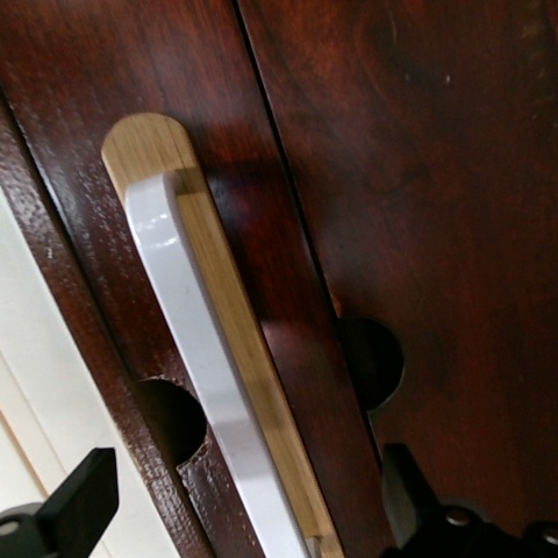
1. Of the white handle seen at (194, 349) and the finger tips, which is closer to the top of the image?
the white handle seen at (194, 349)
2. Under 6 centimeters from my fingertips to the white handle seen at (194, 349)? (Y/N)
Y
